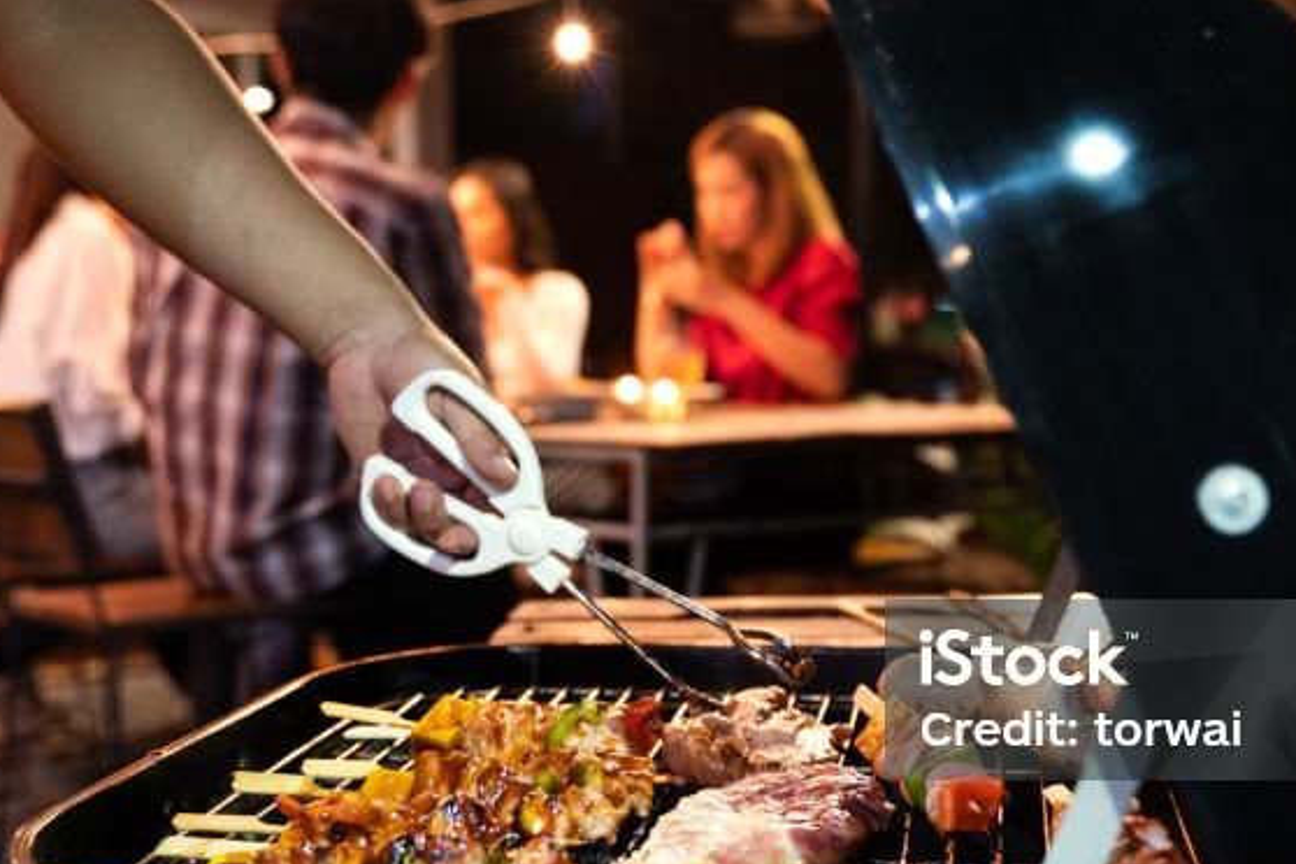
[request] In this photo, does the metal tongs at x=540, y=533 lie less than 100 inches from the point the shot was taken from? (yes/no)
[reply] yes
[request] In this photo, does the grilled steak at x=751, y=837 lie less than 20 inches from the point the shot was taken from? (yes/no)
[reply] no
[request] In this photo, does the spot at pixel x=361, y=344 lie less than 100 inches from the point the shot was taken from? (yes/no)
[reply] yes
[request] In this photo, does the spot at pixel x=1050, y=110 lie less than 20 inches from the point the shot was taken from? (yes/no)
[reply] no
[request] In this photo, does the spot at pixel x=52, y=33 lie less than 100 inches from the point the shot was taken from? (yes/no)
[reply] yes
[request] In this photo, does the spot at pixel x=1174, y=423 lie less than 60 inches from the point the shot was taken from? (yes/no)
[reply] yes
